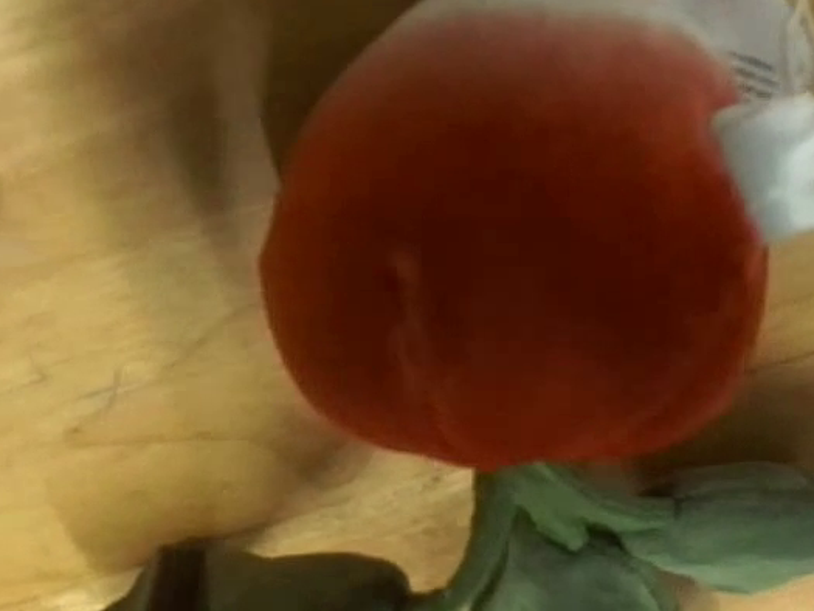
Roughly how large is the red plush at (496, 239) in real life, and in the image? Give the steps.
Actual size: about 6.6 cm
Endpoints: (261, 257), (751, 220)
Size in the image = sqrt((751 - 261)^2 + (257 - 220)^2) = 491 px
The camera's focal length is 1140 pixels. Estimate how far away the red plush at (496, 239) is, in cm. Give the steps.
Depth = focal length * actual size / size in the image = 1140 * 6.6 / 491 = 15.3 cm
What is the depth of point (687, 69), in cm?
15.2
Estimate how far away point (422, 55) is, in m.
0.156
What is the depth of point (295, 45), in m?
0.195
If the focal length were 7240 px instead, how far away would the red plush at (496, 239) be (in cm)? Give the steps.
Depth = focal length * actual size / size in the image = 7240 * 6.6 / 491 = 97.3 cm
